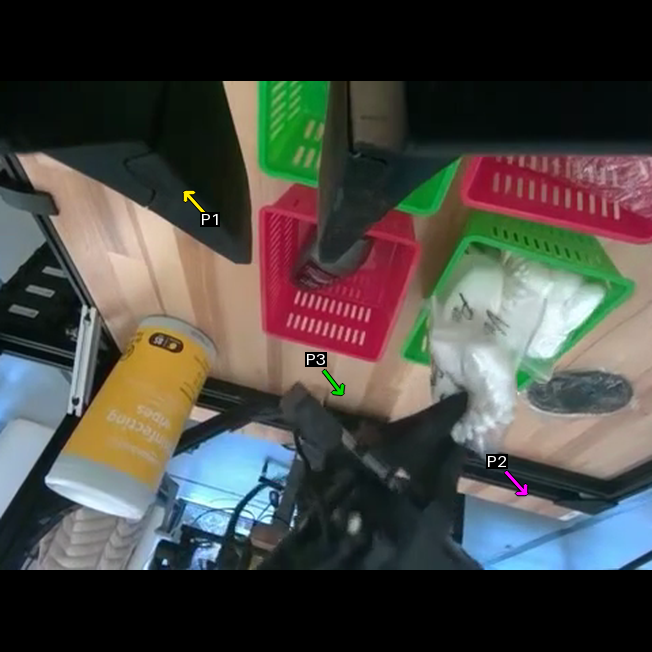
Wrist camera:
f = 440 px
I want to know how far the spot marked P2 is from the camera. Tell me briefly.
65.9cm from the camera.
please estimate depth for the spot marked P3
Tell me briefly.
Maybe 59.0cm.
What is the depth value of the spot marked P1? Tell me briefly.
About 6.9cm.
